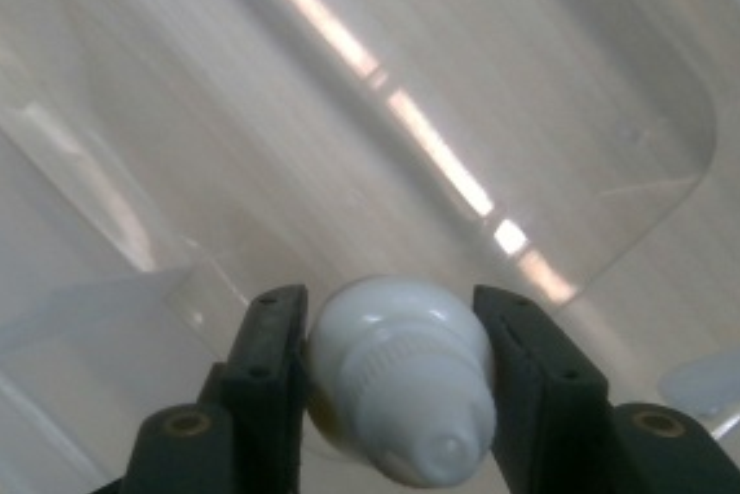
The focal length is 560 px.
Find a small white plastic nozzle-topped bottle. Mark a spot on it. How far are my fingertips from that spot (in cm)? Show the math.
Where the fingertips would meet: pixel (379, 335), depth ≈ 11.2 cm
Small white plastic nozzle-topped bottle: pixel (399, 350), depth ≈ 7.7 cm
Ahead = object depth − fingertip depth = 7.7 − 11.2 = -3.5 cm
Right of the fingertips ≈ 0.0 cm
Down from the fingertips ≈ 0.0 cm
Distance = √(ahead² + right² + down²) = √((-3.5)² + 0.0² + 0.0²) = 3.5 cm
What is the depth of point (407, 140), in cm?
18.2
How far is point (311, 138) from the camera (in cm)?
18.2
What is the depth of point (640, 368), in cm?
19.2
